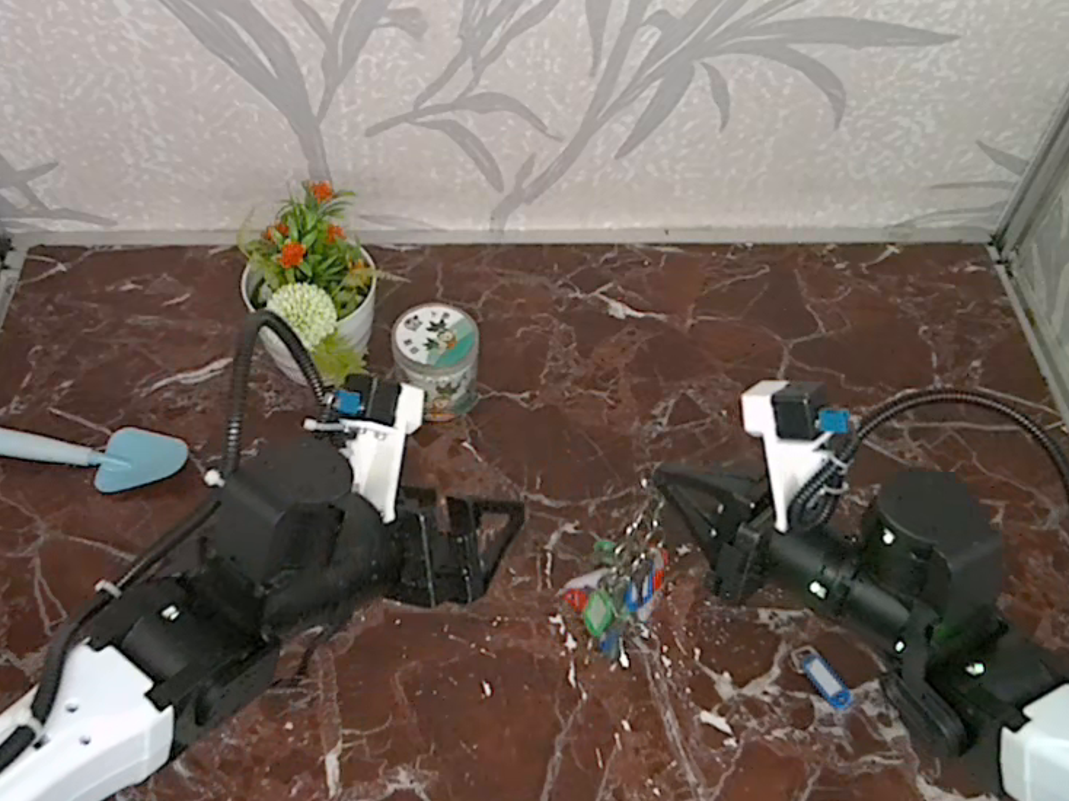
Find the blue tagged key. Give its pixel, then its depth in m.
(814, 669), 0.911 m
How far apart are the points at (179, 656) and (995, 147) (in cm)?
105.6
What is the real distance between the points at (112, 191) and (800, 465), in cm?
86.3
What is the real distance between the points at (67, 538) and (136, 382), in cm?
18.8
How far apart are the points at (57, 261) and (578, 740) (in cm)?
77.9
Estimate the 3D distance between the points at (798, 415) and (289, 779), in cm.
49.7
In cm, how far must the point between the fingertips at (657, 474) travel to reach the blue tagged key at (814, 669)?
27.5
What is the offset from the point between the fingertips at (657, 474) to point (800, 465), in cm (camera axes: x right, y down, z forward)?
7.4, -1.8, -9.4
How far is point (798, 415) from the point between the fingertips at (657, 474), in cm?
14.1
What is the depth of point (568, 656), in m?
0.92
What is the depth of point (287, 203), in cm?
104.4
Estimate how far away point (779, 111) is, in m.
1.17
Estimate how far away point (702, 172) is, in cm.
122.5
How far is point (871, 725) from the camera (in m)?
0.88
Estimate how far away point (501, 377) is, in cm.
112.0
